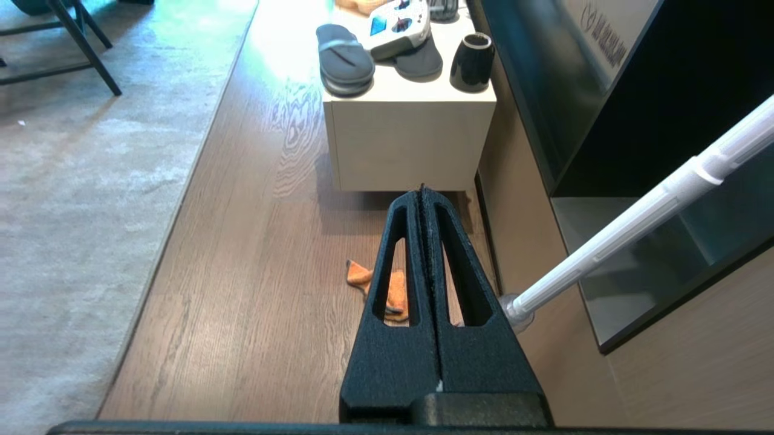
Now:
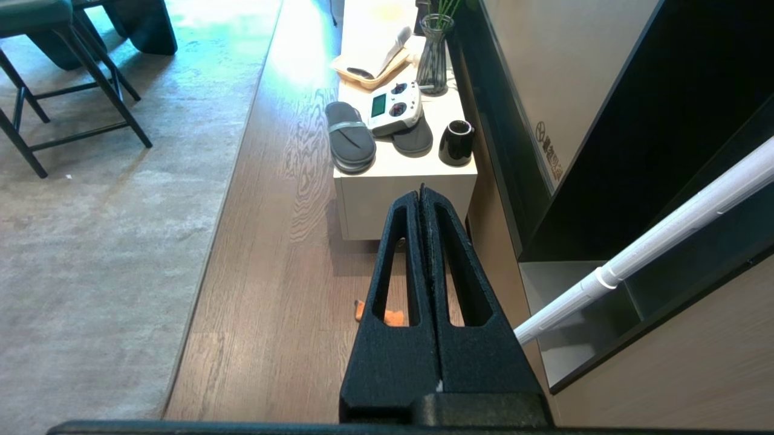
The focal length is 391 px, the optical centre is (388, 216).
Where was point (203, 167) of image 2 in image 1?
[178, 116]
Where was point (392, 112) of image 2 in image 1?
[395, 28]
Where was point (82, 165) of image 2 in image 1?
[39, 112]
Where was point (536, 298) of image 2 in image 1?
[574, 238]
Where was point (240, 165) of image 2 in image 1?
[220, 116]
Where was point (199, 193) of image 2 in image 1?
[171, 143]
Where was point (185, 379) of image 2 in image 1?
[141, 347]
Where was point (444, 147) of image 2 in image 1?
[456, 72]
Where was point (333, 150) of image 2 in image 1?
[323, 70]
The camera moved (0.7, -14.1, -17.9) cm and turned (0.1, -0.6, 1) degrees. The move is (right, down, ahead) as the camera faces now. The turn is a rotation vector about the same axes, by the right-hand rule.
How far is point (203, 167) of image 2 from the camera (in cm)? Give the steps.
Match in image 1: (178, 116)
Lens distortion: small
With the camera's turn undone = (178, 116) rotated by (-0.1, 0.6, -1) degrees = (182, 121)
Disparity in y = 121 − 167 = -46 px
Pixels from centre = 121 − 216 = -95 px
Depth = (focal length × move down − pixels from centre × move ahead) ÷ disparity = (391 × (-14.1) − (-95) × (-17.9)) ÷ (-46) = (-5513.1 − 1700.5) ÷ (-46) = -7213.6 ÷ (-46) = 156.8 cm
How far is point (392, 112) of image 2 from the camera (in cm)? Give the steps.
Match in image 1: (395, 28)
Lens distortion: small
With the camera's turn undone = (395, 28) rotated by (-0.1, 0.6, -1) degrees = (396, 29)
Disparity in y = 29 − 112 = -83 px
Pixels from centre = 29 − 216 = -187 px
Depth = (focal length × move down − pixels from centre × move ahead) ÷ disparity = (391 × (-14.1) − (-187) × (-17.9)) ÷ (-83) = (-5513.1 − 3347.3) ÷ (-83) = -8860.4 ÷ (-83) = 106.8 cm
